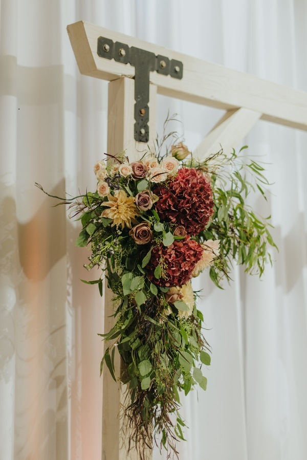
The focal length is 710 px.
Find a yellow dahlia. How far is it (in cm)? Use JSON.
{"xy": [121, 209], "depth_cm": 146.7}
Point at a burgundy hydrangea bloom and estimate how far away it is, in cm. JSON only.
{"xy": [186, 200], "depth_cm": 147.3}
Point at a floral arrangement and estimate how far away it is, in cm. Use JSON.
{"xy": [162, 265], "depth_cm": 146.6}
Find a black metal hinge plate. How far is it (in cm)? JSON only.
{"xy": [140, 77], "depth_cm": 164.0}
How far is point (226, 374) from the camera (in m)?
2.105
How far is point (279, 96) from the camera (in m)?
1.972
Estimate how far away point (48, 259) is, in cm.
177.9
